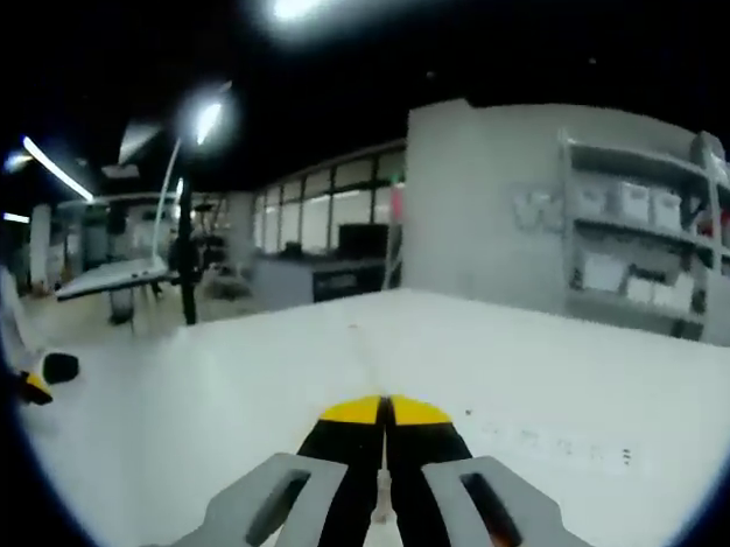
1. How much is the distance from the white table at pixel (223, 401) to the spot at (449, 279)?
My estimate is 8.5 ft.
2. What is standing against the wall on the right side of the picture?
It is a shelving unit holding white boxes or bins.
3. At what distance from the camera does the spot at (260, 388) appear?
0.9 ft or so.
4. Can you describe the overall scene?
This is a wide-angle indoor view across a broad white surface, with gripper fingers at the bottom of the picture. Behind it are a pale wall, shelving on the right, and a row of windows in the middle. The left side opens onto a larger room with bright lights under a dark ceiling.
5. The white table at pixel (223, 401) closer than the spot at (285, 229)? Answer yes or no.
Yes
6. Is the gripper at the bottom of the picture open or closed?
Closed, or very nearly so.
